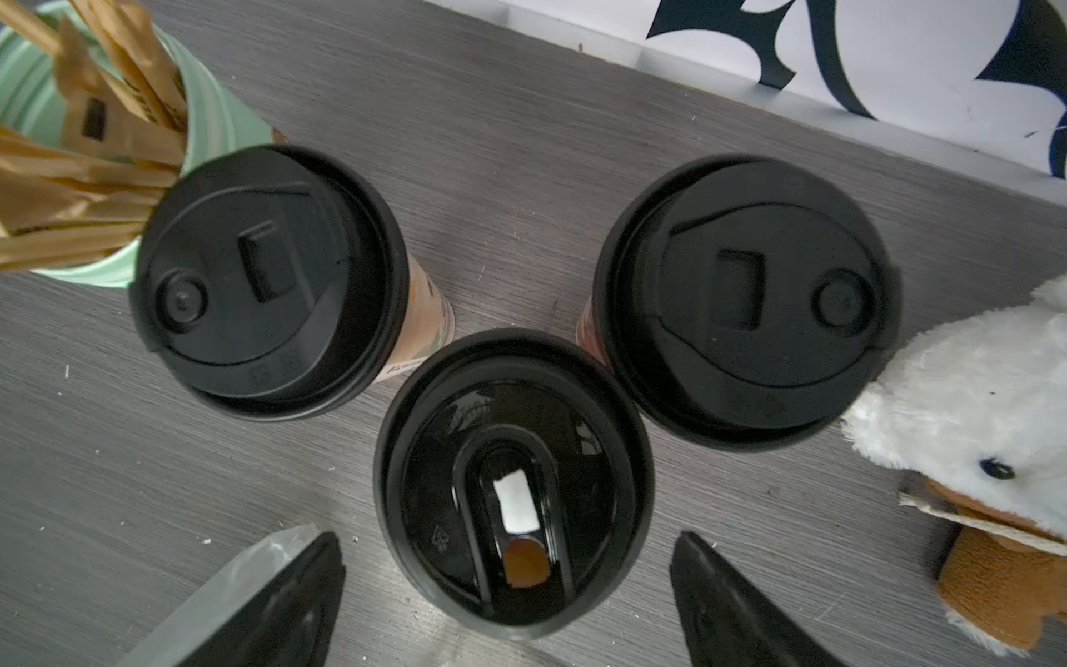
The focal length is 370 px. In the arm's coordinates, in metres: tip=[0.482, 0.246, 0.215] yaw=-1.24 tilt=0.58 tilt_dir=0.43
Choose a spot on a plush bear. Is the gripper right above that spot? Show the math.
Plush bear: pixel (935, 408)
Spot straight below the gripper: (518, 533)
Offset right in the image ≈ 0.236 m
Offset up in the image ≈ 0.028 m
Image right, in the arm's axes = (cos(yaw), sin(yaw)) = (cos(-1.24), sin(-1.24)) = (0.325, -0.946)
Image up, in the arm's axes = (-sin(yaw), cos(yaw)) = (0.946, 0.325)
Move = offset right × image right + offset up × image up = 0.236 × (0.325, -0.946) + 0.028 × (0.946, 0.325) = (0.103, -0.214) m
Goal = tip + move = (0.482, 0.246) + (0.103, -0.214) = (0.585, 0.032) m
Distance to move = √(0.103² + (-0.214)²) = 0.237 m
Lined up (within 0.02 m)? 0.237 ≥ 0.02, so no
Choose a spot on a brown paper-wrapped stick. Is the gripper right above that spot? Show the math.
Brown paper-wrapped stick: pixel (105, 172)
Spot straight below the gripper: (518, 533)
Offset right in the image ≈ -0.129 m
Offset up in the image ≈ 0.098 m
Image right, in the arm's axes = (cos(yaw), sin(yaw)) = (cos(-1.24), sin(-1.24)) = (0.325, -0.946)
Image up, in the arm's axes = (-sin(yaw), cos(yaw)) = (0.946, 0.325)
Move = offset right × image right + offset up × image up = -0.129 × (0.325, -0.946) + 0.098 × (0.946, 0.325) = (0.051, 0.154) m
Goal = tip + move = (0.482, 0.246) + (0.051, 0.154) = (0.533, 0.400) m
Distance to move = √(0.051² + 0.154²) = 0.162 m
Lined up (within 0.02 m)? 0.162 ≥ 0.02, so no
